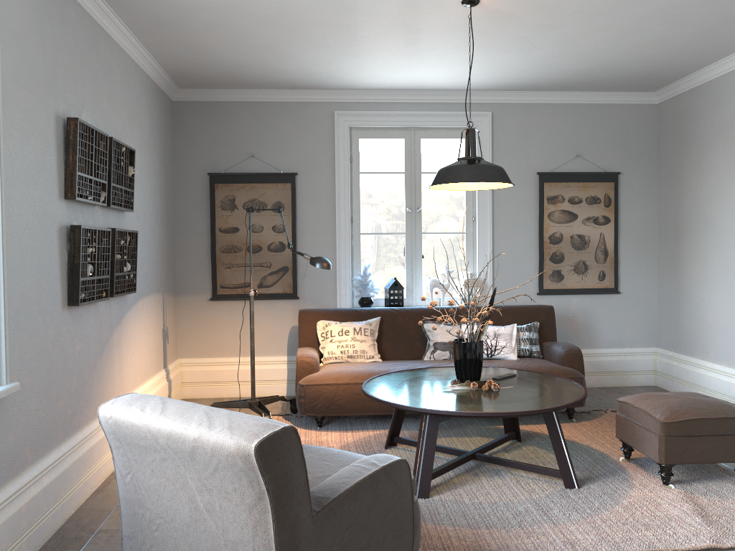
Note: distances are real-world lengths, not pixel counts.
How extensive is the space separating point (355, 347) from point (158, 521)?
2926 mm

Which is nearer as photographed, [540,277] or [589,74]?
[589,74]

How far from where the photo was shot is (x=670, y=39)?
4.41 metres

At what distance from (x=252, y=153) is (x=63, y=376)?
2.98 meters

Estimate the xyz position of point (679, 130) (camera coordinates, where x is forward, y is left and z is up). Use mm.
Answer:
(5621, -2754, 1247)

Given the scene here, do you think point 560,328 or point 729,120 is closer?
point 729,120

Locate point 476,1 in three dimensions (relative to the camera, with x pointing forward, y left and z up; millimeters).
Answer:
(3674, -628, 1557)

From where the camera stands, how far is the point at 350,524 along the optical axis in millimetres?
2028

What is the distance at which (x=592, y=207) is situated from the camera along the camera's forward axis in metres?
5.91

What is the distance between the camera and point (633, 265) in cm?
600

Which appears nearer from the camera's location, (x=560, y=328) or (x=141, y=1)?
(x=141, y=1)

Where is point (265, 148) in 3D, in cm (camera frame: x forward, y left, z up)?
(571, 92, 111)

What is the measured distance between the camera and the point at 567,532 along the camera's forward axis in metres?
2.87

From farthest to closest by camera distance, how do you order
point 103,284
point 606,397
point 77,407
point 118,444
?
point 606,397 → point 103,284 → point 77,407 → point 118,444

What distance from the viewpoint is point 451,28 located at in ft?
13.6

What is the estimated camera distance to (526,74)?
5237mm

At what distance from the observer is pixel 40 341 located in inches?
115

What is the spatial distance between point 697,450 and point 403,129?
3651 mm

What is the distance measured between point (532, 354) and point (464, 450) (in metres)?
1.33

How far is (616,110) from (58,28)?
4.77m

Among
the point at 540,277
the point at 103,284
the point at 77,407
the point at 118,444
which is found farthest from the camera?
the point at 540,277

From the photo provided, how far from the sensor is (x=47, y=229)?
3.02 m

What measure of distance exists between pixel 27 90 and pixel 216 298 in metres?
3.03
